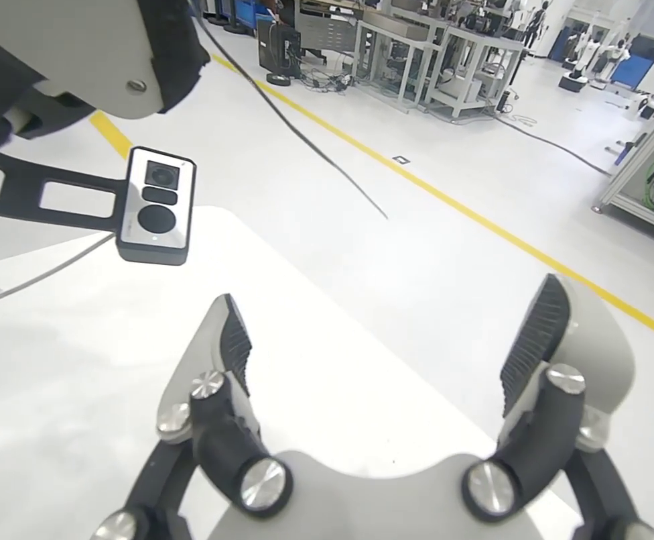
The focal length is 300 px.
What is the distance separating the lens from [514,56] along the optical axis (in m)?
3.293

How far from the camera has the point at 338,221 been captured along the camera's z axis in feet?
5.879

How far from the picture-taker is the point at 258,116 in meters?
2.720

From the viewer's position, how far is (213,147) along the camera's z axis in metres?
2.238

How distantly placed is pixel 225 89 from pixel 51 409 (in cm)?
333.0

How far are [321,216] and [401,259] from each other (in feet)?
1.782

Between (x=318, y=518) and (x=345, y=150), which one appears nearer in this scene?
(x=318, y=518)

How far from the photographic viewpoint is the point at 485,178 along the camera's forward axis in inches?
95.01

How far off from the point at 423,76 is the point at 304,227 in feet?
9.563

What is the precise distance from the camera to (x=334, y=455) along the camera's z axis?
1.028ft

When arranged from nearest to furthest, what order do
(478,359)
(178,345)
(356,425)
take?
(356,425), (178,345), (478,359)

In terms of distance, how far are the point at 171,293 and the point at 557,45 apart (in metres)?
6.814

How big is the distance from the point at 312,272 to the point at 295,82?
9.770 feet

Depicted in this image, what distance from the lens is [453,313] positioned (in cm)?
135.9

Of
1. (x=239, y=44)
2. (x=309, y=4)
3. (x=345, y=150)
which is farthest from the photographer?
(x=239, y=44)

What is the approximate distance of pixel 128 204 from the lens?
0.194 meters

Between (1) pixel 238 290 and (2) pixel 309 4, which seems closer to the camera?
(1) pixel 238 290

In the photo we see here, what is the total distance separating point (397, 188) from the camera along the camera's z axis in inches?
83.87

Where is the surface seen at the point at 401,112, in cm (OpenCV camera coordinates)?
(87.9, -180.5, 333.6)

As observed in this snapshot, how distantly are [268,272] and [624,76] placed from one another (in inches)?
268.52

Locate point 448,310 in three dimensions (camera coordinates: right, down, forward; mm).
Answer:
(598, 200, 1370)

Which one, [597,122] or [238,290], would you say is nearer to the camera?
[238,290]

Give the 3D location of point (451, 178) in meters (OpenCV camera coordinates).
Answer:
(1.044, -0.764, 2.343)
